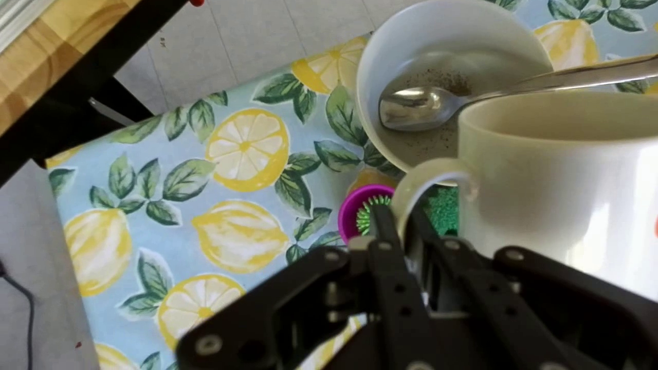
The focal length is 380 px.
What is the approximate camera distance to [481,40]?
1.017ft

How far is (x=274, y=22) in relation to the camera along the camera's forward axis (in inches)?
46.82

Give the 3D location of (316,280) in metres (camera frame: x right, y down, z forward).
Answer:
(-0.004, 0.027, 0.108)

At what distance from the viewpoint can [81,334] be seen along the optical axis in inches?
41.75

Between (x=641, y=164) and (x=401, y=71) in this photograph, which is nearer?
(x=641, y=164)

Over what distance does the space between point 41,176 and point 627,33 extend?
54.04 inches

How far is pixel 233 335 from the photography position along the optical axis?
8.7cm

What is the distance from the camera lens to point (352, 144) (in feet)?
1.113

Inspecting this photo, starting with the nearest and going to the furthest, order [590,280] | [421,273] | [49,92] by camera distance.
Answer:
[590,280] < [421,273] < [49,92]

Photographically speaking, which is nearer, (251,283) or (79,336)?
(251,283)

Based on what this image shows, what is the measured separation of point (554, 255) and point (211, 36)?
4.098 ft

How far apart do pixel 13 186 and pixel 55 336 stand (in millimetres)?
456

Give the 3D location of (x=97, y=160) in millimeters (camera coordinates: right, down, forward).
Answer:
(-214, -23, 346)

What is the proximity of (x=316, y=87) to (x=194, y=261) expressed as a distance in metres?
0.192

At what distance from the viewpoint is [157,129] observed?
1.145 feet

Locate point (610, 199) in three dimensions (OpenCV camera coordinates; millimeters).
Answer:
(95, 5, 127)

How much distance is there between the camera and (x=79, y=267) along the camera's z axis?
333 millimetres

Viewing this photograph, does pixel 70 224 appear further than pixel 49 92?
No

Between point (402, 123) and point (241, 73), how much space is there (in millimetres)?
968

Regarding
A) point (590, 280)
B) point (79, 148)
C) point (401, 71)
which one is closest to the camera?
point (590, 280)

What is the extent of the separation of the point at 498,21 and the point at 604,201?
0.698 ft

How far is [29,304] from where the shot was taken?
1068 mm

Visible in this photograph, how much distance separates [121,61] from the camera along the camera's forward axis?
0.453 meters
